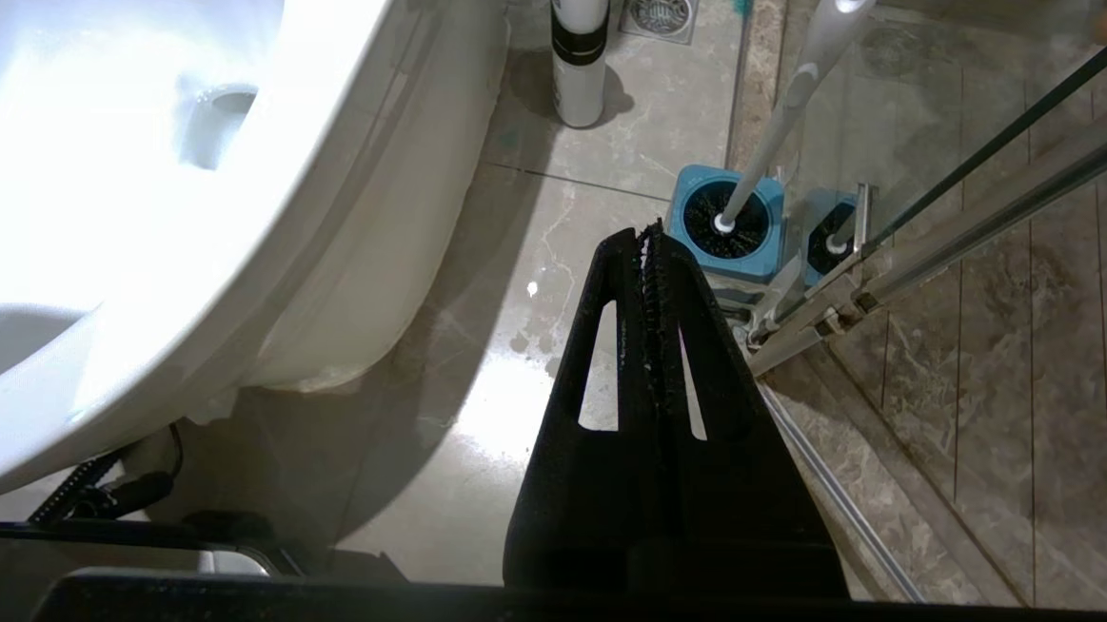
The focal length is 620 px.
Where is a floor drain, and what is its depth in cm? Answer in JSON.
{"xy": [662, 6], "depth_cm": 83.0}
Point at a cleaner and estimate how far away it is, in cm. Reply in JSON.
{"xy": [578, 41], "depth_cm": 61.7}
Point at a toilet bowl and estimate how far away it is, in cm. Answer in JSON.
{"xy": [111, 127], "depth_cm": 48.5}
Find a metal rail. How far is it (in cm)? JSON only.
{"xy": [987, 226], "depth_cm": 25.9}
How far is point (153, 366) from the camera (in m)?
0.275
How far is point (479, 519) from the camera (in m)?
0.612
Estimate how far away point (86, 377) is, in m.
0.270
